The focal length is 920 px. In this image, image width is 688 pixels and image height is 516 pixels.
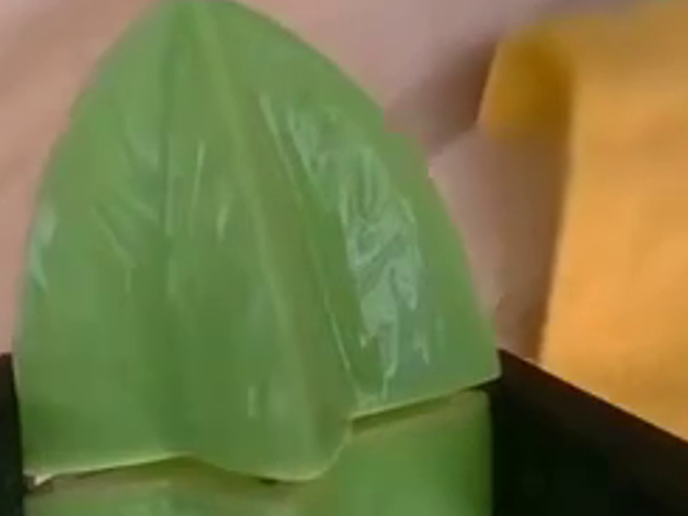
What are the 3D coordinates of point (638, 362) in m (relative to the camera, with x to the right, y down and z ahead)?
(0.052, 0.019, 0.180)

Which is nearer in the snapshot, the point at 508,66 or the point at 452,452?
the point at 452,452

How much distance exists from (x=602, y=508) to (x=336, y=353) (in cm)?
2.7

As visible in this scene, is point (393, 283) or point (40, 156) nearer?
point (393, 283)

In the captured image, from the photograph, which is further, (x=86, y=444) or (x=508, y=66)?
(x=508, y=66)

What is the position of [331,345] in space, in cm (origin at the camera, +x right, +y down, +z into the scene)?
(-0.2, 0.9, 9.3)

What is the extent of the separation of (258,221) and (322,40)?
10.0cm

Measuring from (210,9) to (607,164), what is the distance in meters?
0.09

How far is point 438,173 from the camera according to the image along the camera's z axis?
0.623 ft

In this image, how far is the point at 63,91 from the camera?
0.17 metres

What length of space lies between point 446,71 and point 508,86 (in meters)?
0.01

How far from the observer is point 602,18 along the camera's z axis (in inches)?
6.58

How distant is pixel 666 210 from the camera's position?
0.16 m

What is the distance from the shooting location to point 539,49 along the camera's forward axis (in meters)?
0.17

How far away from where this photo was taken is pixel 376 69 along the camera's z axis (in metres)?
0.18

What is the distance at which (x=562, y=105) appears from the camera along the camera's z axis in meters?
0.18

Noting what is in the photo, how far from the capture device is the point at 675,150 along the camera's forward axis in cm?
16.0

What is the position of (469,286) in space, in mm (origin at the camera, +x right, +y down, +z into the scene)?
(12, 3, 99)

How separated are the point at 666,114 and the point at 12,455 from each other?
118 mm

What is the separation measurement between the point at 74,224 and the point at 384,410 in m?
0.04

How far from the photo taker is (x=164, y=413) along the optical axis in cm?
9.1
